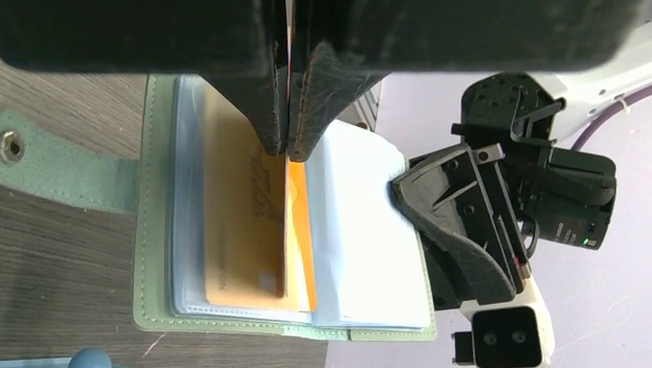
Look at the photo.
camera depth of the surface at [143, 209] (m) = 0.140
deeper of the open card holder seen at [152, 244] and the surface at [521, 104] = surface at [521, 104]
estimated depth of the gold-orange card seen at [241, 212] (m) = 0.151
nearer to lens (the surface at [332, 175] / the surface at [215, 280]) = surface at [215, 280]
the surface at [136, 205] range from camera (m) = 0.144
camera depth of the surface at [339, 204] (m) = 0.199
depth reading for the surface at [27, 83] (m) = 0.200
